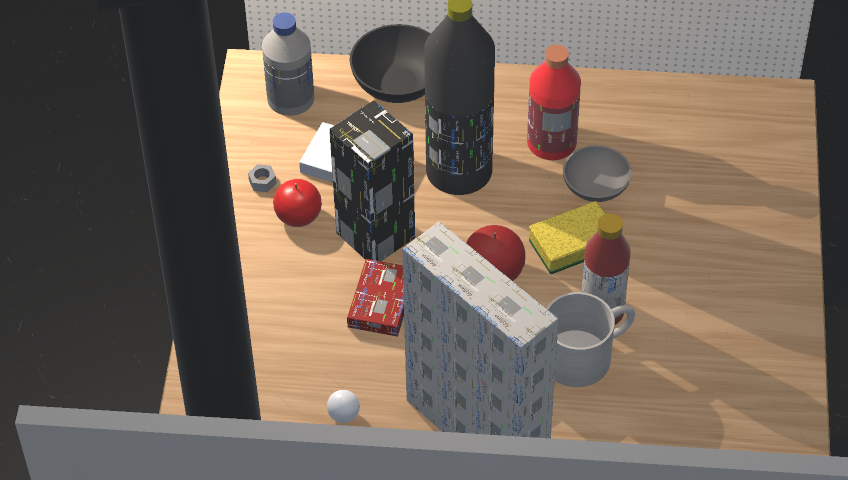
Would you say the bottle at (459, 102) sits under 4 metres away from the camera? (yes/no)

Yes

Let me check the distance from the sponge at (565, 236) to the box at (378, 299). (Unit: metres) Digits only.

0.25

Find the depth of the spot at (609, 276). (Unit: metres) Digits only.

2.62

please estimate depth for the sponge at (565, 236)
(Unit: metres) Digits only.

2.76

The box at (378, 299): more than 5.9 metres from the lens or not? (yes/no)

No

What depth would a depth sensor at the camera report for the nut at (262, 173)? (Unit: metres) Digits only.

2.86

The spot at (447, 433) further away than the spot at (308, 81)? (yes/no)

No

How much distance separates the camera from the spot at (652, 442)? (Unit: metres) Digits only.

2.60

